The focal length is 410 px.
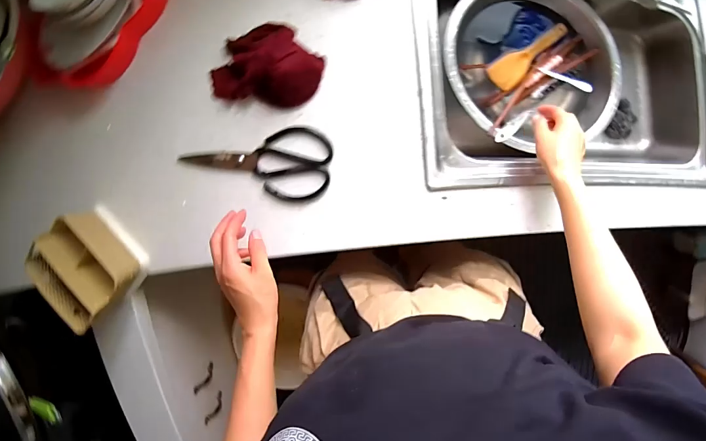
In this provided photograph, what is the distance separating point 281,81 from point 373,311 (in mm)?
306

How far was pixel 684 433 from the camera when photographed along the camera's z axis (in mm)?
132

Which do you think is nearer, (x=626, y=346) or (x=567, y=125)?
(x=626, y=346)

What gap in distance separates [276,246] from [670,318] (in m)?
1.627

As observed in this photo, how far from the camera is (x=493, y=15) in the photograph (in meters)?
0.651

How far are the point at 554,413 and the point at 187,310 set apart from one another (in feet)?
3.317

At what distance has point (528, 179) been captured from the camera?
557 mm

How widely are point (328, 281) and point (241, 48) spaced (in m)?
0.377

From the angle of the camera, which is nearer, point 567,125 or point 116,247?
point 567,125

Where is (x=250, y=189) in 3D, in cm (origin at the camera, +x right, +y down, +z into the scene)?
(-14.5, -4.6, 55.9)

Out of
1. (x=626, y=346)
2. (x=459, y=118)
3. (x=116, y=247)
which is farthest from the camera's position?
(x=459, y=118)

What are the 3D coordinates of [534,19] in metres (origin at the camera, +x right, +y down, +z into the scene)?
(0.312, -0.390, 0.630)

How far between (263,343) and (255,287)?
0.206 ft

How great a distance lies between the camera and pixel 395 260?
759mm

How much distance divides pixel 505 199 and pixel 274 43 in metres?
0.389

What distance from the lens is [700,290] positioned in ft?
3.550

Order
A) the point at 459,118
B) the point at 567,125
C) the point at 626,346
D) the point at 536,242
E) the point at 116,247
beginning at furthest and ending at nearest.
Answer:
1. the point at 536,242
2. the point at 459,118
3. the point at 116,247
4. the point at 567,125
5. the point at 626,346

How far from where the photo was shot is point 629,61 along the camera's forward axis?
26.86 inches

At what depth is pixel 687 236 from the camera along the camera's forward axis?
1109 millimetres

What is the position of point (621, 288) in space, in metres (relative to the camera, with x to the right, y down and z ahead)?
(0.271, 0.061, 0.342)

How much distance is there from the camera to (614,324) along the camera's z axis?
1.065 ft

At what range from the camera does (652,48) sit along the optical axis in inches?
23.84
